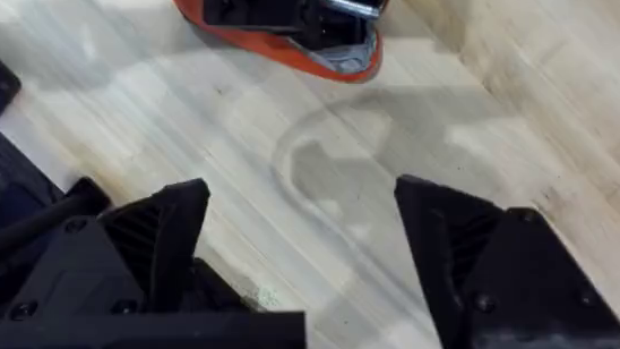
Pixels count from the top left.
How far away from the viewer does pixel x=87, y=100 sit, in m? 0.488
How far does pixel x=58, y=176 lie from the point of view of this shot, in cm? 51.3
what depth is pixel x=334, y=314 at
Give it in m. 0.522
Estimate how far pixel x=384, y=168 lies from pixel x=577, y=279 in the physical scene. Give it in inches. 14.2
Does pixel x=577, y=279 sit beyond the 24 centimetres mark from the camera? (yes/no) no
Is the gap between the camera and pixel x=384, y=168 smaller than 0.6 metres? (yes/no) yes
